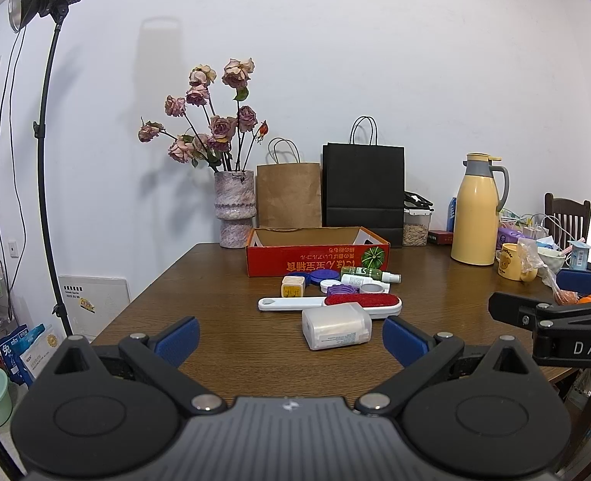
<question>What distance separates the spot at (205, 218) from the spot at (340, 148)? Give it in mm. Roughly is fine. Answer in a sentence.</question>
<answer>The direct distance between the spot at (205, 218) and the spot at (340, 148) works out to 522 mm.</answer>
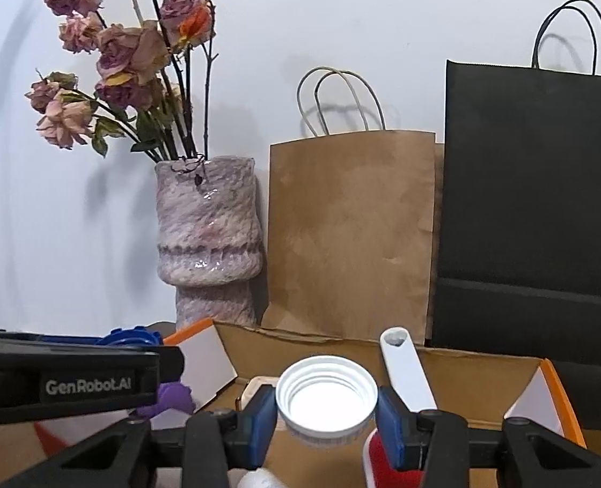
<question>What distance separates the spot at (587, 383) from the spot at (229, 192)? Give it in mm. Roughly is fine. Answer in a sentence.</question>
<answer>The direct distance between the spot at (587, 383) and the spot at (229, 192) works out to 422 mm.</answer>
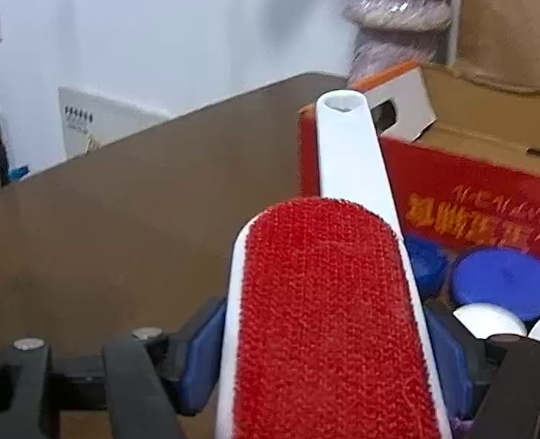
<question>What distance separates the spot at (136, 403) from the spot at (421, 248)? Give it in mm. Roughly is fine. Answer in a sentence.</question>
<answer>The direct distance between the spot at (136, 403) and the spot at (421, 248) works out to 273 mm.</answer>
